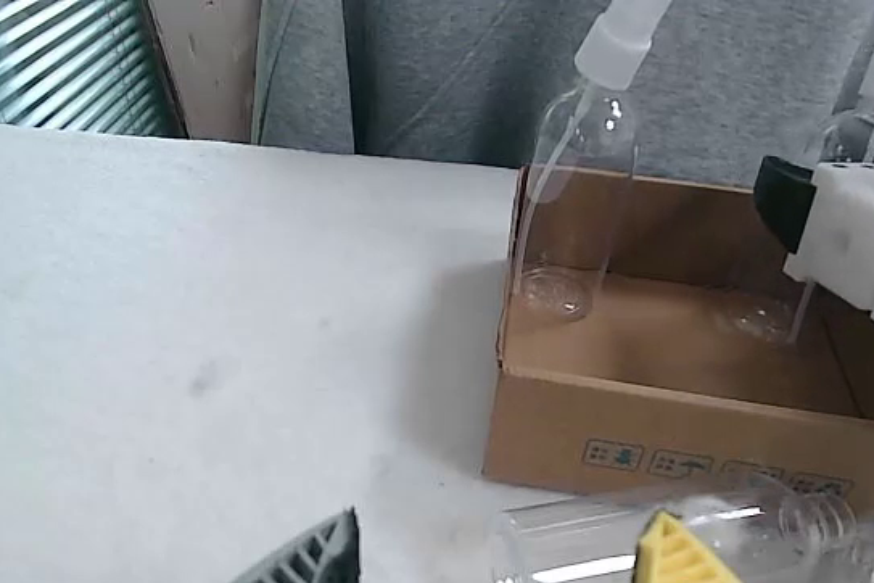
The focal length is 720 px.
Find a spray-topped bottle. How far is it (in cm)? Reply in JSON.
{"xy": [586, 148], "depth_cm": 31.4}
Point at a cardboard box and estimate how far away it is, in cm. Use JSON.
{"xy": [643, 422], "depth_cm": 25.5}
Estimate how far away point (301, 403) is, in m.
0.321
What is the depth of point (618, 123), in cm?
30.8
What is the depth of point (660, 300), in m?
0.399
